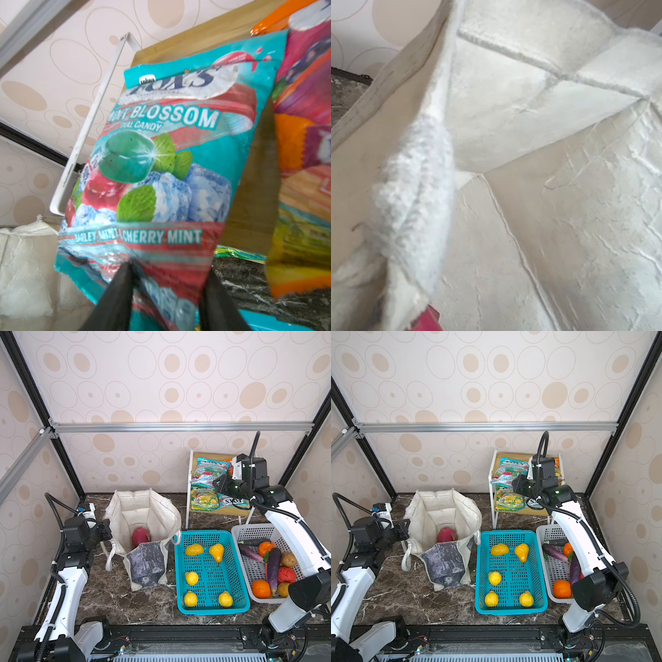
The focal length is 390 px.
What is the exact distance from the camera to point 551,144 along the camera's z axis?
0.945 ft

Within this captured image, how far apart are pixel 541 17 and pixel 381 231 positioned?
11.2 cm

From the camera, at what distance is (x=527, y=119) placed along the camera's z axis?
0.734ft

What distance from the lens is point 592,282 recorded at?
31.0 centimetres

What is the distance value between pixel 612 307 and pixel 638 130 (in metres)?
0.12

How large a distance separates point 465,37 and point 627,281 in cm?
20.3

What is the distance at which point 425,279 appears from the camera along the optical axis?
8.3 centimetres

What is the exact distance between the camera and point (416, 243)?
0.08 m

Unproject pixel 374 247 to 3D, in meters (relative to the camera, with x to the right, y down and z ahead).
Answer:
(-0.026, 0.017, 0.081)

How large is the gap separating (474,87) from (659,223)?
0.15 meters

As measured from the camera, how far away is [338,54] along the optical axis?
509mm

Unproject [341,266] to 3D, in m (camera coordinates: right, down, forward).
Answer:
(-0.033, 0.021, 0.080)

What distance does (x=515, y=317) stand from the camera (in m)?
0.34

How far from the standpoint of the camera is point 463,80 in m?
0.17

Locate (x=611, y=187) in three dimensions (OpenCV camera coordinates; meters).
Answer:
(0.065, 0.012, 0.279)

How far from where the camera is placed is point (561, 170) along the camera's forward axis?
294 millimetres
